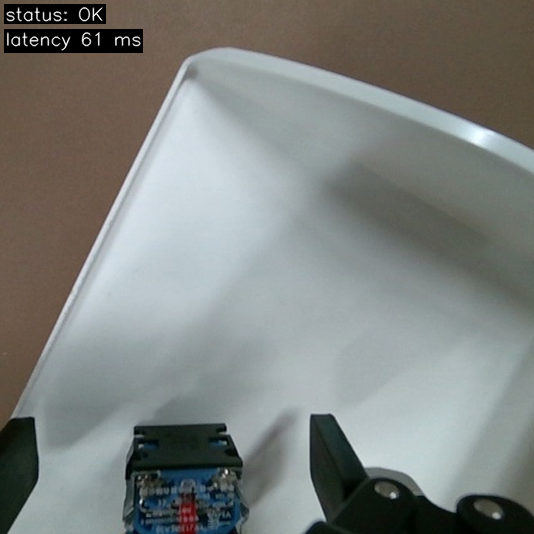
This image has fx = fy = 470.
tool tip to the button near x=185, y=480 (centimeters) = 3
